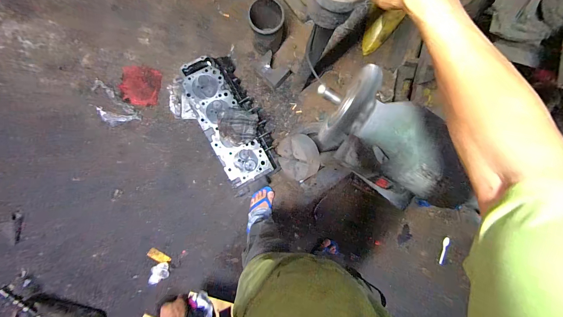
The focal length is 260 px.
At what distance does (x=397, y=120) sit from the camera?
40.8 cm

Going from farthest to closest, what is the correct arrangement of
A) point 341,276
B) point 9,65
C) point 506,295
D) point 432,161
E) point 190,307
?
point 9,65 → point 190,307 → point 341,276 → point 432,161 → point 506,295

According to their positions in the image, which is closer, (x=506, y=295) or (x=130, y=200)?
(x=506, y=295)

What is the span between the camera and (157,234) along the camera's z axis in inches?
52.90

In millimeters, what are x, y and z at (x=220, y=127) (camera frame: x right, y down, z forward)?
(-276, -143, 1183)

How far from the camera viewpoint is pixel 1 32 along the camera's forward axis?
126.3 cm

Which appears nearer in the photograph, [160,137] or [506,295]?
[506,295]

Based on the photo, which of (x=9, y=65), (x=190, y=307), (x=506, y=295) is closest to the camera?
(x=506, y=295)

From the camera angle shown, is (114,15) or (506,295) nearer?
(506,295)

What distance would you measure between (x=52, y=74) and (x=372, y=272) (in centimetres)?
192.4

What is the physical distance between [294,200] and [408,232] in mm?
675

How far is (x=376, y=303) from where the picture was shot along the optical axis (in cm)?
40.5

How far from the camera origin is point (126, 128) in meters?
1.34

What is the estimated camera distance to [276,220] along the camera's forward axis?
4.503 feet

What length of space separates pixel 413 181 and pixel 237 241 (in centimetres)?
110.0

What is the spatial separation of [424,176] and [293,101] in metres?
1.02

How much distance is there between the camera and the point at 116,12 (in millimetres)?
1332

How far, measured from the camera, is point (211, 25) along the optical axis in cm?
142.9

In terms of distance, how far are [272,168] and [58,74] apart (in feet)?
3.79

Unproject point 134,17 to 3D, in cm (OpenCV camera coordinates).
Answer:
(-75.1, -71.9, 133.1)

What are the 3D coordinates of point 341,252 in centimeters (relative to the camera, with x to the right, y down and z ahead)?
(32.6, 51.3, 143.0)

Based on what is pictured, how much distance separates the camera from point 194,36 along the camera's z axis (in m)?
1.41

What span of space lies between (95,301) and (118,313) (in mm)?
127
